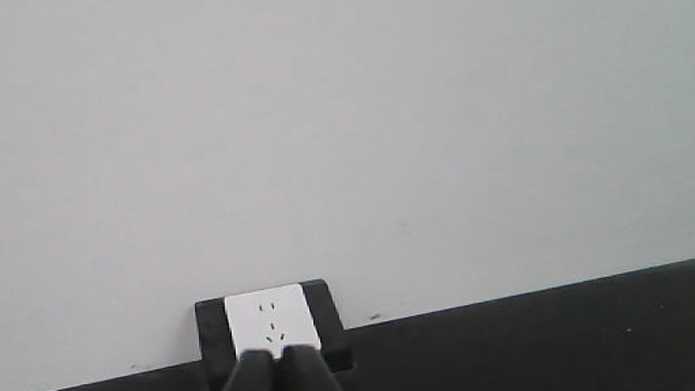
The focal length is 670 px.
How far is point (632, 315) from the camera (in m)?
0.72
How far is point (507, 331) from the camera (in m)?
0.72
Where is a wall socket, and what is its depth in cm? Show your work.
Location: (271, 320)
Opposite edges: (231, 331), (311, 314)
Span in the image = sqrt((311 - 231)^2 + (331 - 314)^2) = 82 px
Physical span: about 8.5 cm
Depth = focal length * physical span / span in the image = 670 * 8.5 / 82 = 69.5 cm
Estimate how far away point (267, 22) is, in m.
0.66
